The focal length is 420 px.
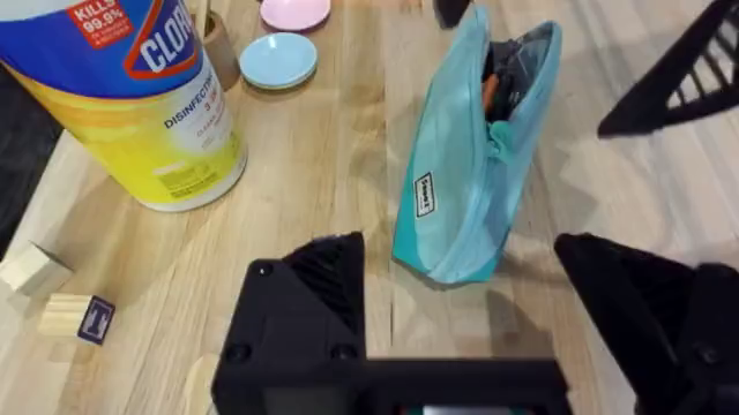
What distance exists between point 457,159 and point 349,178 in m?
0.117

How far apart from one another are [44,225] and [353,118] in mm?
285

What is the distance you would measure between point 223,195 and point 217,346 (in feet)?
0.425

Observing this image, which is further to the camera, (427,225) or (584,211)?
(584,211)

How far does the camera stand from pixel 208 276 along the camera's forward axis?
329mm

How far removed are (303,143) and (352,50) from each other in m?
0.134

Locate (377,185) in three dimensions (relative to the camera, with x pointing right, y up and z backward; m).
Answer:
(0.009, 0.023, -0.366)

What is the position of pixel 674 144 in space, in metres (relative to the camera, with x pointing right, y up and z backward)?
(0.277, 0.060, -0.378)

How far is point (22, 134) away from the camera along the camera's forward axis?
1.565m

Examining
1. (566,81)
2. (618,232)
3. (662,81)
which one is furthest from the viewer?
(566,81)

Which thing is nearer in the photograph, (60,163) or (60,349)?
(60,349)

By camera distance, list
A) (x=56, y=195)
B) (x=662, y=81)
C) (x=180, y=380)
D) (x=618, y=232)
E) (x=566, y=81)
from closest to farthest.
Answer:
(x=662, y=81) → (x=180, y=380) → (x=618, y=232) → (x=56, y=195) → (x=566, y=81)

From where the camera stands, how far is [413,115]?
404mm

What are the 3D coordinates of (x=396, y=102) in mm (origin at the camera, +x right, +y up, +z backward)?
(30, 108, -413)

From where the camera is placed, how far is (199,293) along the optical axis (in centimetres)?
32.2

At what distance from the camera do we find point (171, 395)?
11.26 inches

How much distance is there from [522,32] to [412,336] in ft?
1.160

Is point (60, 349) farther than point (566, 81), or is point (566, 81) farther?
point (566, 81)

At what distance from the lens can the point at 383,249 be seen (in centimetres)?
33.5

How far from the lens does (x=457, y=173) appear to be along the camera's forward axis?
27.9 centimetres

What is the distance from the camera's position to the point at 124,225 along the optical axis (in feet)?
1.161

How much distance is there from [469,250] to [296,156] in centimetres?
18.7

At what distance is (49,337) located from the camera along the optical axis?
12.17 inches
